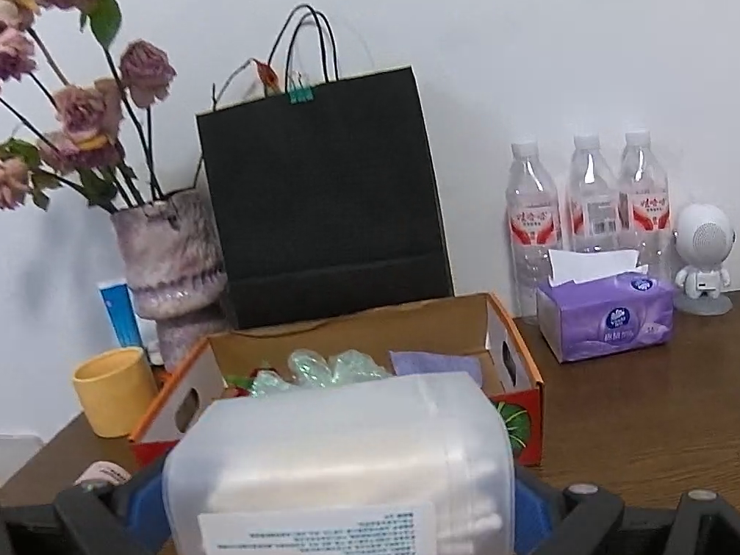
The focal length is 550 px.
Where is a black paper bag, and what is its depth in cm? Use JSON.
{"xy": [321, 187], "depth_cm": 57.1}
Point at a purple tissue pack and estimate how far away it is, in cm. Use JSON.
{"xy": [615, 313], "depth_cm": 51.0}
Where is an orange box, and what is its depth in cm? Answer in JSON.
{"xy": [476, 326], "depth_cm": 58.9}
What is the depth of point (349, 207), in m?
0.57
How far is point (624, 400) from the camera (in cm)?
44.9
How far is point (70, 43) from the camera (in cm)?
67.3
